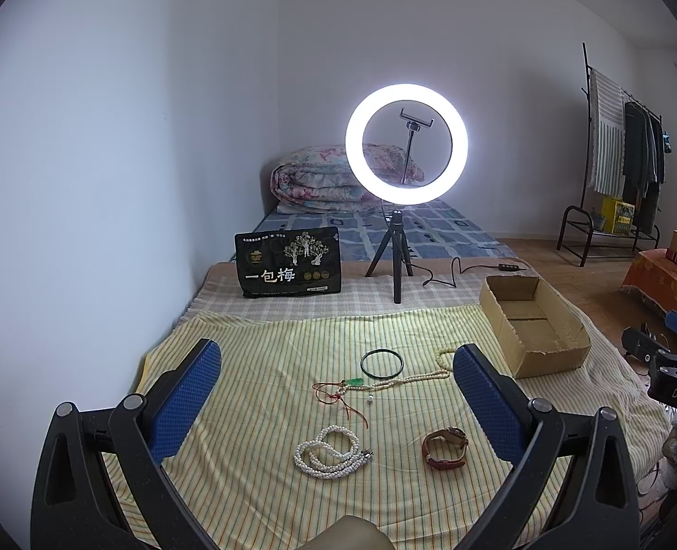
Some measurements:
[request] Judging from the image, how far is the folded quilt at (320, 183) from the green pendant at (354, 382) in inches? Return JSON.
[reply] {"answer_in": 41.8}
[request] Seen from the camera, which is farther off, the folded quilt at (320, 183) or the yellow striped cloth at (251, 341)? Return JSON.
[reply] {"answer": "folded quilt"}
[request] How far is it from the tripod at (400, 259) over to the yellow striped cloth at (251, 341) in inches? Return JSON.
[reply] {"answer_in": 14.3}
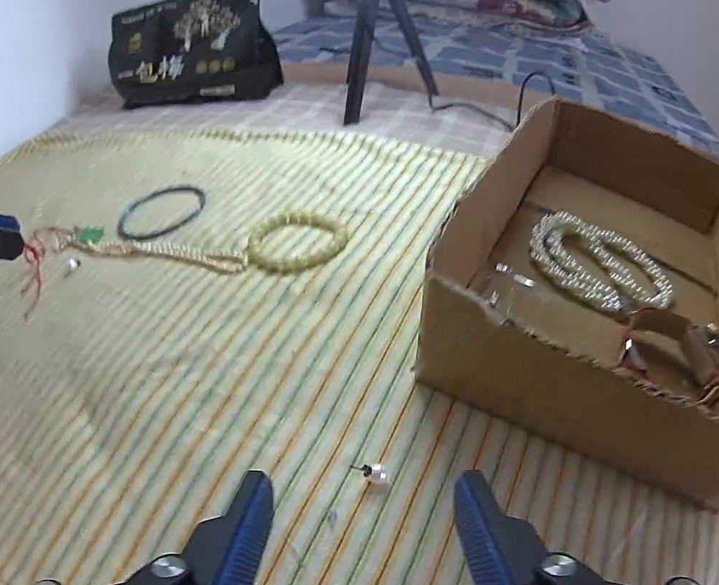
[request] Judging from the image, how far is the point at (712, 315) from the cardboard box at (583, 385) in inches? Return JSON.
[reply] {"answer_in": 6.8}
[request] Seen from the camera, which is farther off, the point at (316, 32) or the cardboard box at (583, 385)? Return JSON.
[reply] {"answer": "point at (316, 32)"}
[request] How far is it from the point at (316, 32) over to the point at (383, 549) in inches? Return JSON.
[reply] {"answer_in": 40.3}
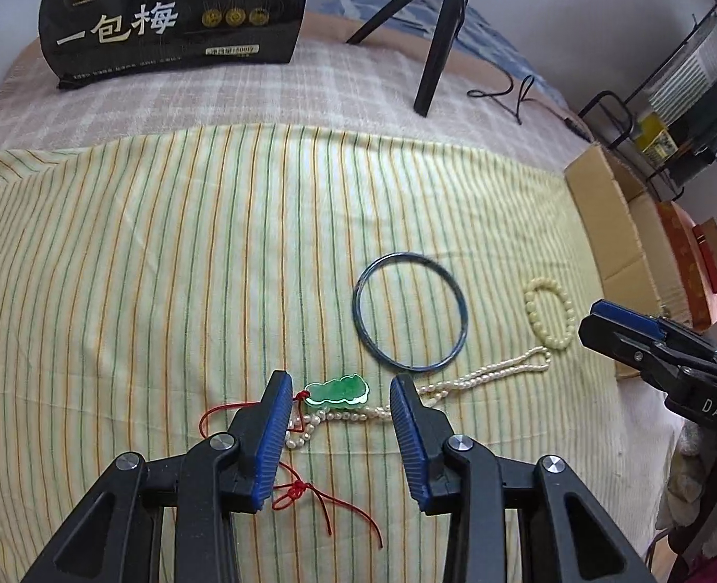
[request] Judging from the image, how far is the green jade pendant at (338, 391) from the point at (577, 448) in inches? Return JSON.
[reply] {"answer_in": 7.7}
[request] Seen from the camera, which is farther off, the point at (577, 448) or the point at (481, 80)? Return JSON.
[reply] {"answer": "point at (481, 80)"}
[request] How far is it from the point at (610, 322) over to the point at (354, 317) in inches? Return JSON.
[reply] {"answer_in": 5.5}
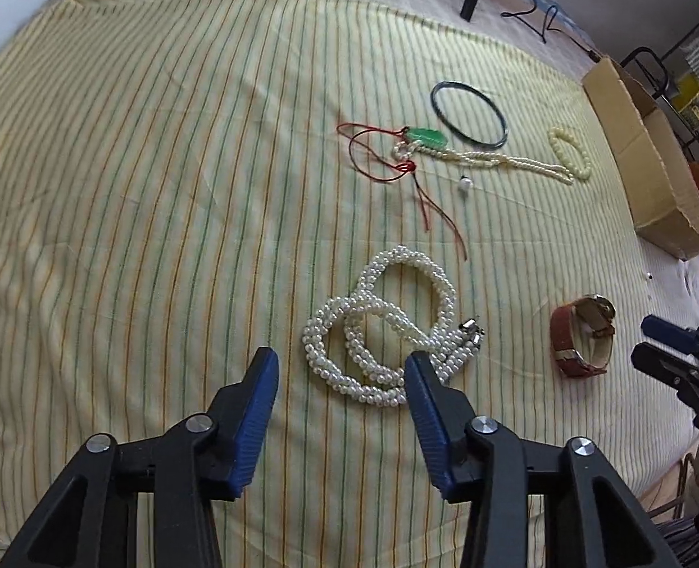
[request] Judging from the image, how far is the green pendant at (426, 137) from the point at (517, 442) in inches? Return JSON.
[reply] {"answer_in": 7.6}
[request] Seen from the camera, which is farther off, the yellow striped sheet at (112, 196) or the point at (405, 30)? Return JSON.
[reply] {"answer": "point at (405, 30)"}
[request] How far is it from the yellow striped sheet at (112, 196) over to the point at (587, 157) in inches? Return JSON.
[reply] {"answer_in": 15.5}
